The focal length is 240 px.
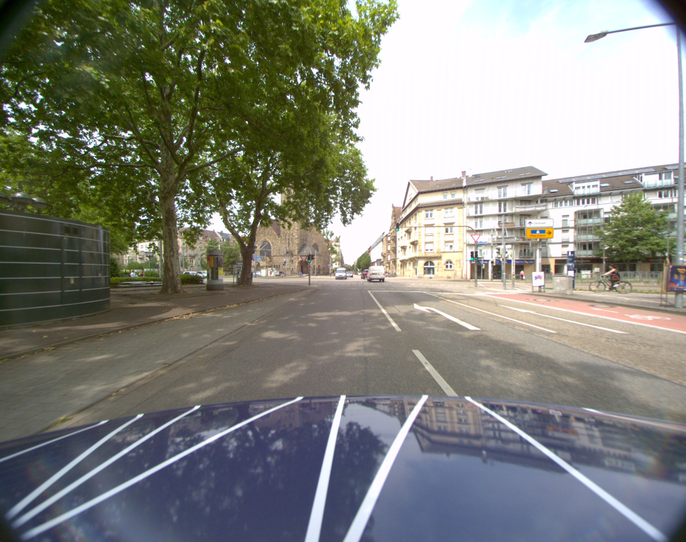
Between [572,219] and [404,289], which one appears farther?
[572,219]

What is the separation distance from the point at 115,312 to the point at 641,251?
191 feet

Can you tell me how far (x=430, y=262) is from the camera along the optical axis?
5166 cm

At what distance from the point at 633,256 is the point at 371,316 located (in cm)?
5281

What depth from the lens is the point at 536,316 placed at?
8651 millimetres

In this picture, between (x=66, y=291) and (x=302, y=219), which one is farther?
(x=302, y=219)

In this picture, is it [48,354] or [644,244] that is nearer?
[48,354]

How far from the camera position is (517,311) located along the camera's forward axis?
965cm

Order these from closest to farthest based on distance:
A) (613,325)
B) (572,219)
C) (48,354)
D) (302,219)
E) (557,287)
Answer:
(48,354) < (613,325) < (557,287) < (302,219) < (572,219)

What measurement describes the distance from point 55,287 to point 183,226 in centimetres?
2052

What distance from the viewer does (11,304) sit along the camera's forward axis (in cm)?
568

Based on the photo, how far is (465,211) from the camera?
1914 inches

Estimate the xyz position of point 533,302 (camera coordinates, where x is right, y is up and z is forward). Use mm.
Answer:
(9562, -1572, 12105)

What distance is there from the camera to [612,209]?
3969cm

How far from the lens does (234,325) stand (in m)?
7.61

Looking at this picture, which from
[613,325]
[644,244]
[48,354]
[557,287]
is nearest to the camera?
[48,354]

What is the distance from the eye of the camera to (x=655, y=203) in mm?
39308

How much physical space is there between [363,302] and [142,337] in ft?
28.1

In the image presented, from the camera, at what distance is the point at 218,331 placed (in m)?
6.83

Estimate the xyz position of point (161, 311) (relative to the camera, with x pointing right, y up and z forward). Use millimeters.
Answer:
(-6901, -1562, 9238)

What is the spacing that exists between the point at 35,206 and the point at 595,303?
71.1 feet

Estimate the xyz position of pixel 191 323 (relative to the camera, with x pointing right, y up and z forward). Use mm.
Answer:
(-5026, -1739, 8007)

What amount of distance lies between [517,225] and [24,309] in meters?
57.7
